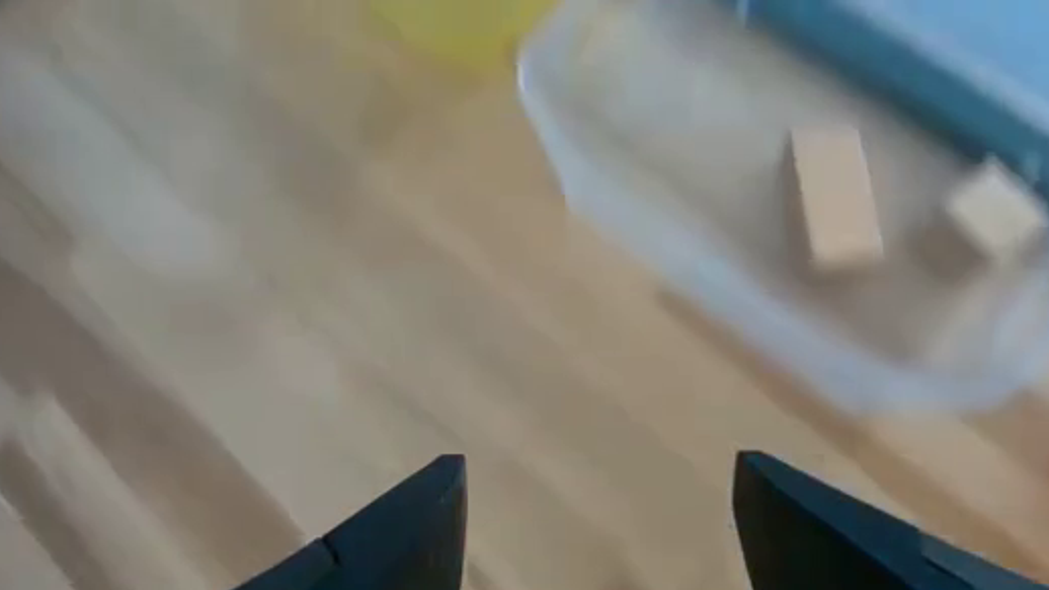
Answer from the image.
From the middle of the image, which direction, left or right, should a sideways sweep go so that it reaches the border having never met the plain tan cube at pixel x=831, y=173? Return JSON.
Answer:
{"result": "left"}
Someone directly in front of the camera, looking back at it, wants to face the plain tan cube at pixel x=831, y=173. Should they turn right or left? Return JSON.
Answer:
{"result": "left"}
